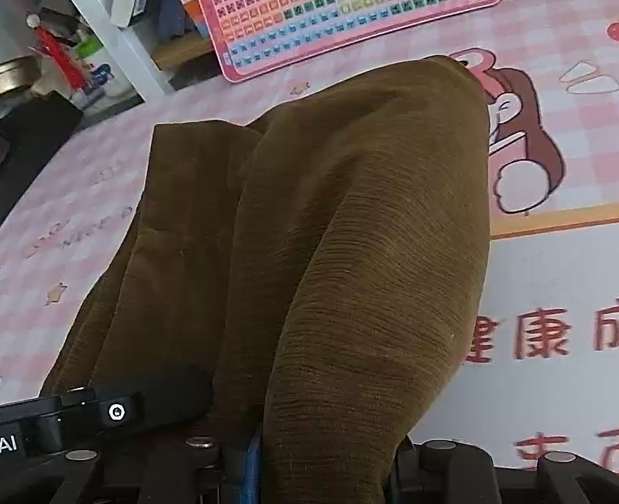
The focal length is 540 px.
- What is the direct line distance between the spot at pixel (84, 257) and the spot at pixel (559, 223)? Report lengths in m. Reply in plain English.
- The straight-line distance between the spot at pixel (84, 257) and the spot at pixel (559, 223) is 0.396 m.
- Estimate the distance from the camera to the spot at pixel (84, 257). Report lengths in m. Reply in plain English.
- The camera sees the spot at pixel (84, 257) at a depth of 0.474 m.
- distance camera the spot at pixel (559, 223)
Report lengths in m. Reply in plain English.
- By my estimate, the spot at pixel (559, 223) is 0.265 m from the camera.
